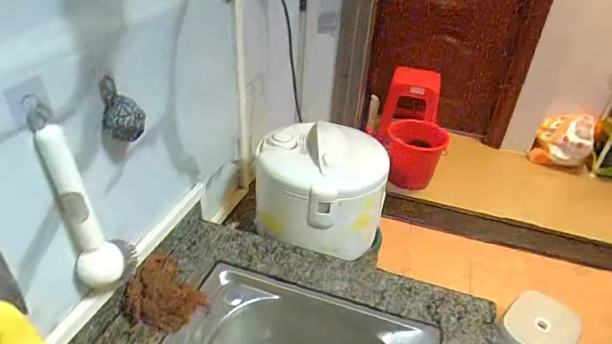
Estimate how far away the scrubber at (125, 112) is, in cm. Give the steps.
Edge pixels: (98, 84), (144, 132)
Real span across the view ~ 8.8 cm
Span in the image = sqrt((144 - 98)**2 + (132 - 84)**2) = 66 px
Focal length ~ 410 px
Distance from the camera = focal length * real span / span in the image = 410 * 8.8 / 66 = 54.7 cm
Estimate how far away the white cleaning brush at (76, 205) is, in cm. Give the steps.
Edge pixels: (35, 131), (125, 281)
Real span across the view ~ 21.9 cm
Span in the image = sqrt((125 - 35)**2 + (281 - 131)**2) = 175 px
Distance from the camera = focal length * real span / span in the image = 410 * 21.9 / 175 = 51.3 cm
